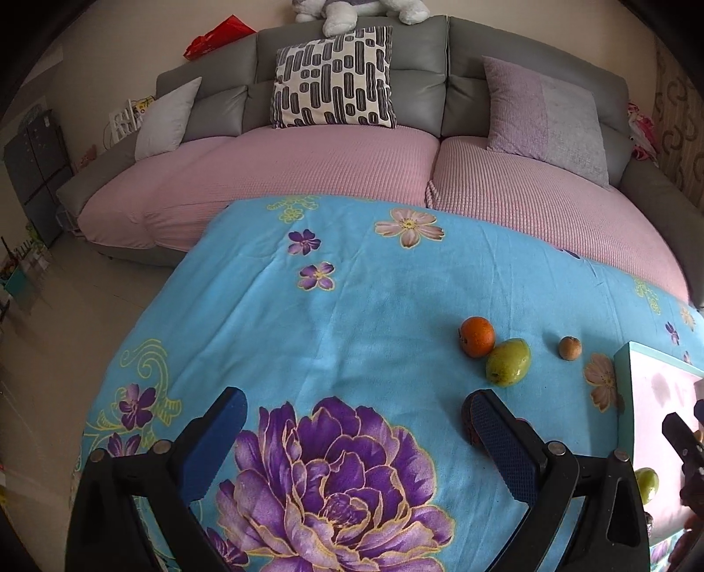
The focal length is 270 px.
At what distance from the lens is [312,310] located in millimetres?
255

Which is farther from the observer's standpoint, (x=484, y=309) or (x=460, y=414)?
(x=484, y=309)

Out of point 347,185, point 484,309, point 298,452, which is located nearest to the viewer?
point 298,452

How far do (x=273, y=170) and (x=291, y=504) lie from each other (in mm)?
549

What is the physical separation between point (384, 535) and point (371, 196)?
0.45 meters

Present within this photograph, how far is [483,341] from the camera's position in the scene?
207mm

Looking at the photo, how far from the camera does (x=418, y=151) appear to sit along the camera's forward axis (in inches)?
22.61

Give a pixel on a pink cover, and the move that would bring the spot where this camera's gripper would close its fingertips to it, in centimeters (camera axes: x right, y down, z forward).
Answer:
(308, 163), offset (-9.7, -33.1, 35.2)

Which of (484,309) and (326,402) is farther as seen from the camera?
(484,309)

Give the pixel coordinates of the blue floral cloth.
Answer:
[352,317]

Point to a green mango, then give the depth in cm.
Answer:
(508, 362), 18.8 cm

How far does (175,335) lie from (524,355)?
327 mm

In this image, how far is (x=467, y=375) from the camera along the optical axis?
212 millimetres

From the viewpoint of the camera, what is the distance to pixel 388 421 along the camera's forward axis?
19.0cm

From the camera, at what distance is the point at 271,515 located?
0.15 metres

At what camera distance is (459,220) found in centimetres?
33.5

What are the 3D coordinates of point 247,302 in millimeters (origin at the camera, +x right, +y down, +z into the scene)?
(-111, -8, 261)

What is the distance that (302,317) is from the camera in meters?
0.25

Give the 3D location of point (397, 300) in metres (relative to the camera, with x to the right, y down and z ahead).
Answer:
(0.040, -0.010, 0.261)

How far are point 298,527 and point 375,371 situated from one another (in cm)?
13.9

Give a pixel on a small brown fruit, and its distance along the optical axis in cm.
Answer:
[570,348], 20.1 cm
